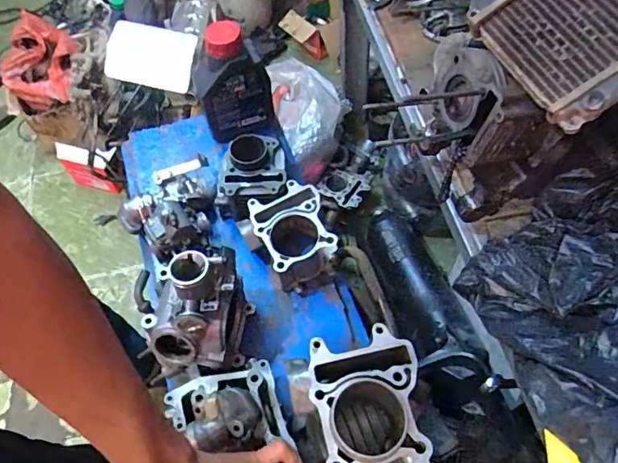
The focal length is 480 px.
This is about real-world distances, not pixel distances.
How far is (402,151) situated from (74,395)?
34.08 inches

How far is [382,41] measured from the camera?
3.051 feet

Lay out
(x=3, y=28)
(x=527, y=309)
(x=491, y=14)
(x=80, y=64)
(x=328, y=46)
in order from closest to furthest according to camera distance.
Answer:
1. (x=491, y=14)
2. (x=527, y=309)
3. (x=80, y=64)
4. (x=328, y=46)
5. (x=3, y=28)

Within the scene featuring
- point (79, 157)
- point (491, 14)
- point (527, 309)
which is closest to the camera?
point (491, 14)

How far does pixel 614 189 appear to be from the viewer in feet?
1.891

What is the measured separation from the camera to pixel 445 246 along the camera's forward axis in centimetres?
122.3

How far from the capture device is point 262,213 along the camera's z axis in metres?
0.667

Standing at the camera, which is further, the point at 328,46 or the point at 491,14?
the point at 328,46

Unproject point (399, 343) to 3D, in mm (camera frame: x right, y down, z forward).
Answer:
(86, 107, 463)

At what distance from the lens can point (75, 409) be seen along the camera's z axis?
1.167ft

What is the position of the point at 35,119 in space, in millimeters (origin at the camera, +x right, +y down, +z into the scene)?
(-777, -319, 1349)

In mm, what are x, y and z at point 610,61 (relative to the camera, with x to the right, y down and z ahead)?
(295, -167, 483)

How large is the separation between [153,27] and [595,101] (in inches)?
40.83

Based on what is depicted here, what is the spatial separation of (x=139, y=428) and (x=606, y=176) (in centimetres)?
56.7

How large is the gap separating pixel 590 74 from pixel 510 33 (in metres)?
0.095

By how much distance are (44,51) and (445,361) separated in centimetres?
132.2

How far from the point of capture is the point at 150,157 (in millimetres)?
813

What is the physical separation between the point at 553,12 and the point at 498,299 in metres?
0.334

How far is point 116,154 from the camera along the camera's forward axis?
4.120 ft

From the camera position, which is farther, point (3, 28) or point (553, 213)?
point (3, 28)

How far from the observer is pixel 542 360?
0.528m

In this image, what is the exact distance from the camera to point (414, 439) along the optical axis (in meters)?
0.418

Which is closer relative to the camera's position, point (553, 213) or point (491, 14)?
point (491, 14)
